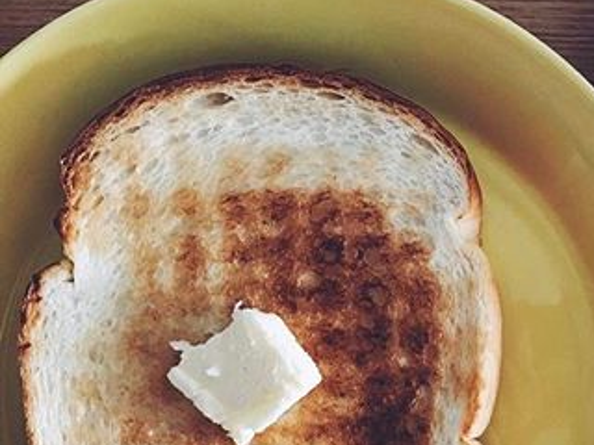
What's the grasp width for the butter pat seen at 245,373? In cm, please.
around 3.3 cm
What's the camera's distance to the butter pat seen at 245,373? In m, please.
around 0.511 m
